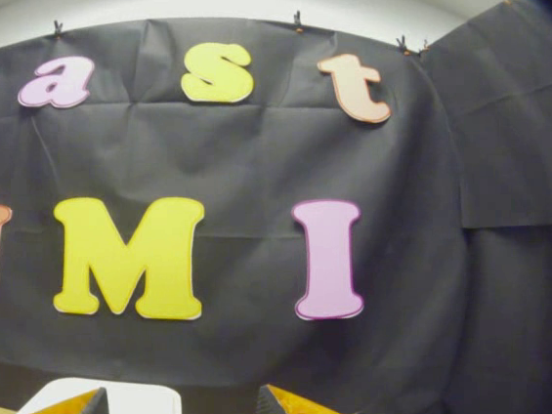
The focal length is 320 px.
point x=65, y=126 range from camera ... 64.5 cm
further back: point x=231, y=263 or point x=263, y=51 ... point x=263, y=51
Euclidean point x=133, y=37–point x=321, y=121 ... 63.4 cm
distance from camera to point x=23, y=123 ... 61.9 cm
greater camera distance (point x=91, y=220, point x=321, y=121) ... point x=321, y=121
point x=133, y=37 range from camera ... 77.2 cm
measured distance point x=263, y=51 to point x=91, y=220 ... 73.2 cm
